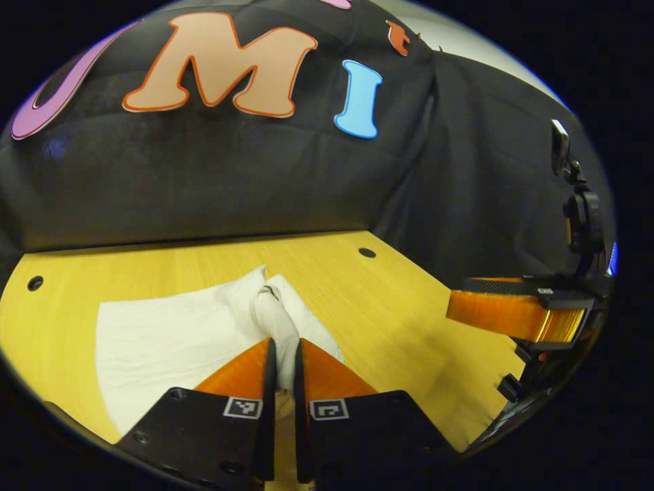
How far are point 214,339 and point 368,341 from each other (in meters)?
0.200

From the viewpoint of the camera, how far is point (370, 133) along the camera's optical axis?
49.5cm

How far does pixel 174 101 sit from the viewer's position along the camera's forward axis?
0.715ft

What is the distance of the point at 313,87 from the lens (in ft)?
1.120

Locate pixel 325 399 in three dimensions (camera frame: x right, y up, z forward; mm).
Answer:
(3, -71, 68)

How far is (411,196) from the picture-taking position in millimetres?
729

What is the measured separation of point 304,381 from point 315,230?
0.525 metres

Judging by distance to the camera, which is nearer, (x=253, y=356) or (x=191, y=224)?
(x=253, y=356)

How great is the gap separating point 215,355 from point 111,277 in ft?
0.921

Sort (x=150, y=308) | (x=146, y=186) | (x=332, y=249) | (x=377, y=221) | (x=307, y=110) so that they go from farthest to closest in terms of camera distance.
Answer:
(x=377, y=221) > (x=332, y=249) > (x=307, y=110) > (x=146, y=186) > (x=150, y=308)

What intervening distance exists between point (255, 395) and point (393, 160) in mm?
682

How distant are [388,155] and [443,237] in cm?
34.9

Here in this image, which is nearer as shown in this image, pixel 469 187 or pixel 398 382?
pixel 398 382

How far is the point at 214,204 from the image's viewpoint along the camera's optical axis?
1.270 feet

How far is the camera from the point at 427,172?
66.8 cm

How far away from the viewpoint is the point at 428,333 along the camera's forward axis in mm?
294

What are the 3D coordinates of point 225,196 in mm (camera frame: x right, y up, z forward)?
(-200, 114, 391)

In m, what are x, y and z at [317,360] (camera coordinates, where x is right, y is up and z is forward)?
(-0.003, -0.072, 0.106)

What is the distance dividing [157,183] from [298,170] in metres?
0.293

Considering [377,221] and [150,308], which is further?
[377,221]

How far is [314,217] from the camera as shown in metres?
0.557

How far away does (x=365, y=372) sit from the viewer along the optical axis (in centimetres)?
22.7

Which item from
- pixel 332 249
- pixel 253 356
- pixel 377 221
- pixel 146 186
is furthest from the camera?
pixel 377 221
